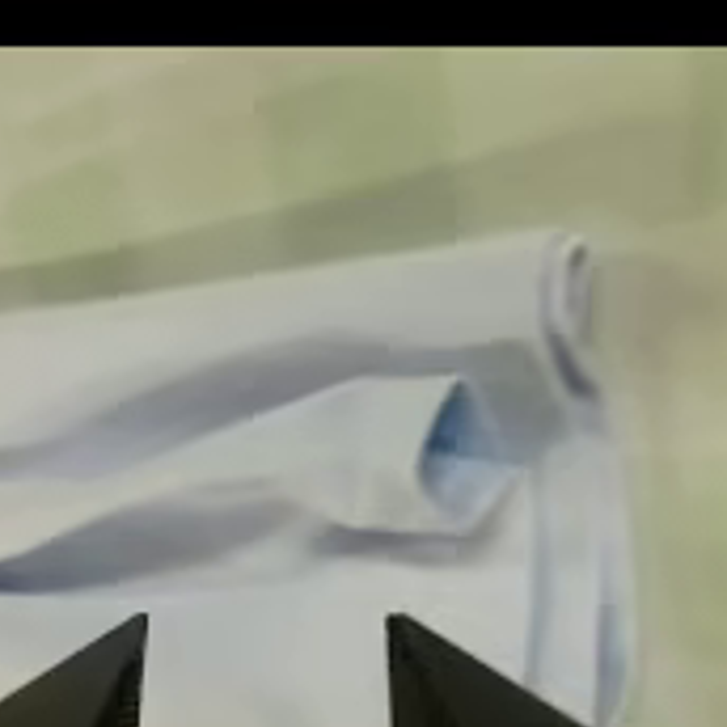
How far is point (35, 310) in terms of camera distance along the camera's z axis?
0.829ft

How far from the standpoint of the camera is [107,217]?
9.12 inches

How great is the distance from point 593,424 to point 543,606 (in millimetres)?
41

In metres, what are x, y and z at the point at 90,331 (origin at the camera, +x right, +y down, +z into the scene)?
(-0.069, -0.008, 0.241)

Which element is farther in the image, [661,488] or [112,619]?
[112,619]

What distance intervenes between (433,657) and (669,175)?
8.9 centimetres

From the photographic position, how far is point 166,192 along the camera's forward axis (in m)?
0.22

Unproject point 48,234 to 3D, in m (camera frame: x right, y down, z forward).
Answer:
(-0.080, -0.033, 0.243)

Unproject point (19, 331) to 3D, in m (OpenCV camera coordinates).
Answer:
(-0.093, -0.009, 0.257)

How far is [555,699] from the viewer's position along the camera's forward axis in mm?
204

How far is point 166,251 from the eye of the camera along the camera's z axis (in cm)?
22.6

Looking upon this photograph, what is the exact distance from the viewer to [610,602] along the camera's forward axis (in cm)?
19.5

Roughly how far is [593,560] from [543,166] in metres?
0.08

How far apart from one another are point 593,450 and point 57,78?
147 millimetres

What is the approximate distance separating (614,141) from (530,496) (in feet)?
0.23

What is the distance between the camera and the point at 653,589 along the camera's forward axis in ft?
0.62

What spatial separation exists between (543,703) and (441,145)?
99mm

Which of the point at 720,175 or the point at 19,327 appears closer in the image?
the point at 720,175

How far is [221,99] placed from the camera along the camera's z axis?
20.7 centimetres

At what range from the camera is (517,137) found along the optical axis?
176mm

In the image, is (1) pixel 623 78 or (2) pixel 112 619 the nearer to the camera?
(1) pixel 623 78
